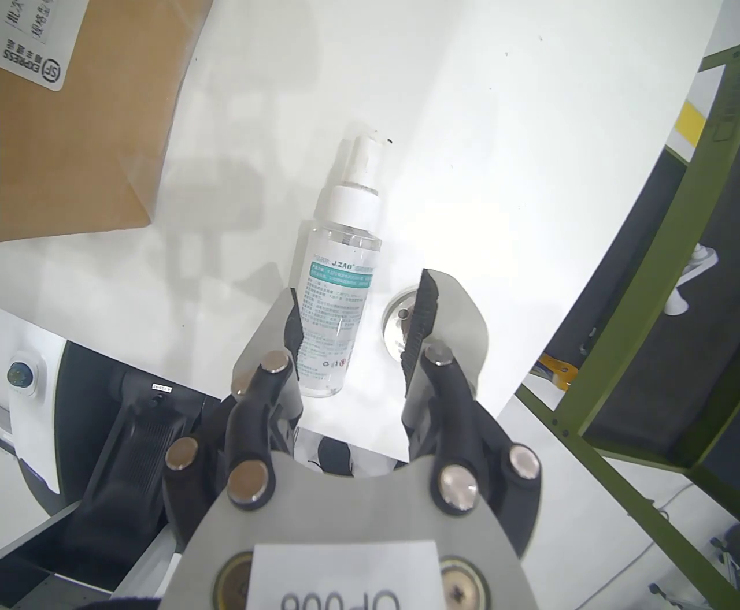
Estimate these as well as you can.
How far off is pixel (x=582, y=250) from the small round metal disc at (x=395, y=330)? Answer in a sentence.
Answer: I get 13.7 cm.
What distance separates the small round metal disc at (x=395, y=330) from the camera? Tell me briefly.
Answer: Estimated at 18.3 cm.
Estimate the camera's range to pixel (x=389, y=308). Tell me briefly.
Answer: Around 18.5 cm.
